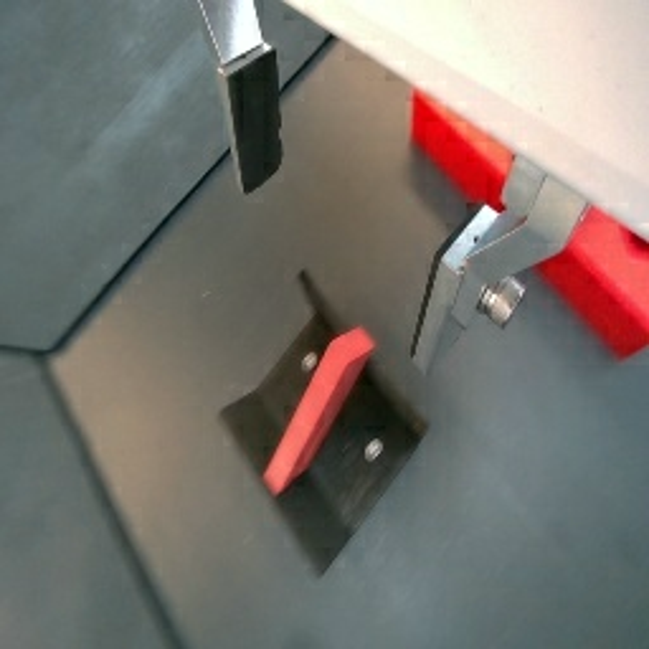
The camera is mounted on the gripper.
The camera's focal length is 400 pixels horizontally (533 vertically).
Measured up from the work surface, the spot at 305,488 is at 1.6cm.
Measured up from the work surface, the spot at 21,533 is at 4.7cm.
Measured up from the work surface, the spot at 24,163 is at 7.8cm.
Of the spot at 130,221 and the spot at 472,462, the spot at 472,462 is lower.
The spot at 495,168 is 4.9cm above the work surface.
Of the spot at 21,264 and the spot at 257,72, the spot at 21,264 is lower.
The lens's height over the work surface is 33.2cm.
